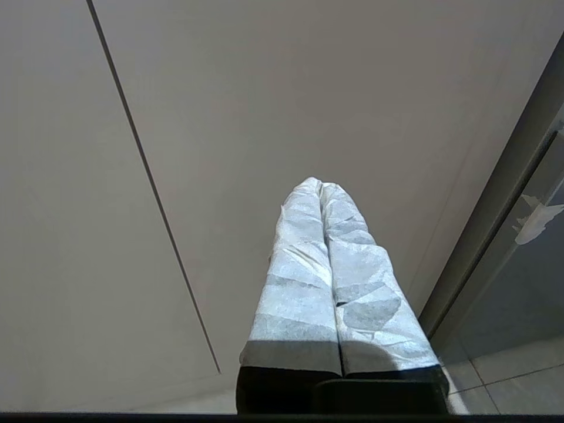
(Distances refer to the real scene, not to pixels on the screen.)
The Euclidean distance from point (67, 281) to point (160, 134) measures thirteen inches.
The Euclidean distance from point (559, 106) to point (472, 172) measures six inches.
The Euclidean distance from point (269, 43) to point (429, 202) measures sixteen inches.
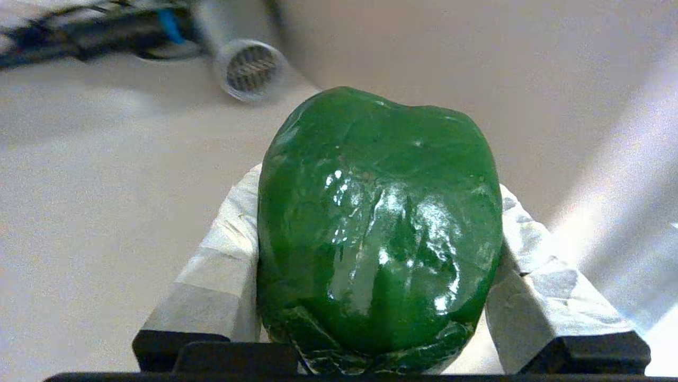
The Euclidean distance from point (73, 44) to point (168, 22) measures four inches.
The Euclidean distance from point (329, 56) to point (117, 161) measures eight inches.
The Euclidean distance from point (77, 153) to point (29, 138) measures two inches.
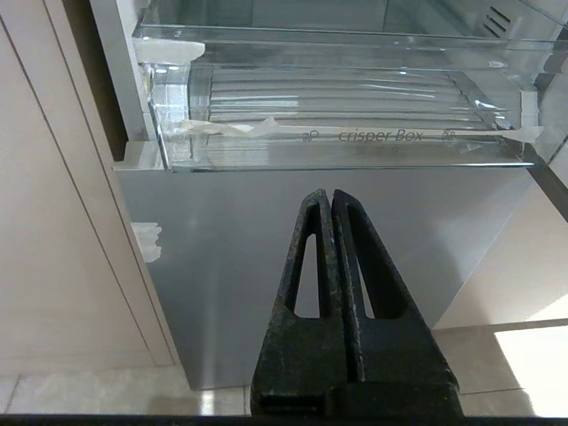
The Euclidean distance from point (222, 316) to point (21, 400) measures twenty-six inches.
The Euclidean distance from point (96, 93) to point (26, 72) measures three inches.
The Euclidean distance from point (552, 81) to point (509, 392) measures thirty-seven inches.
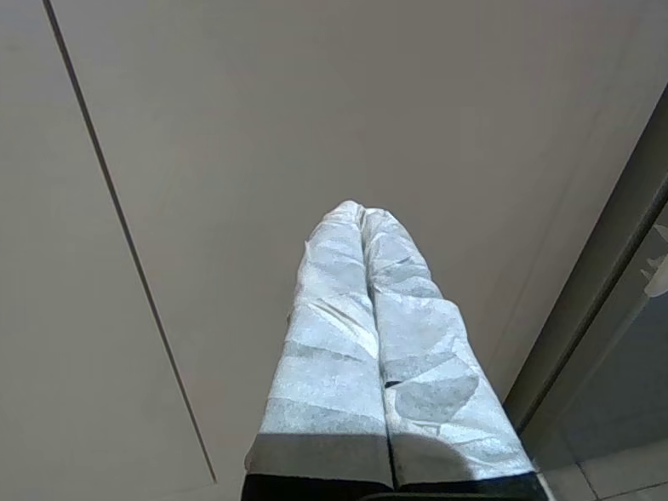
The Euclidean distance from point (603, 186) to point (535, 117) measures six inches.
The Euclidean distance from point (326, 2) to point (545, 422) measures thirty inches.
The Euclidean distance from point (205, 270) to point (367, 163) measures eight inches.
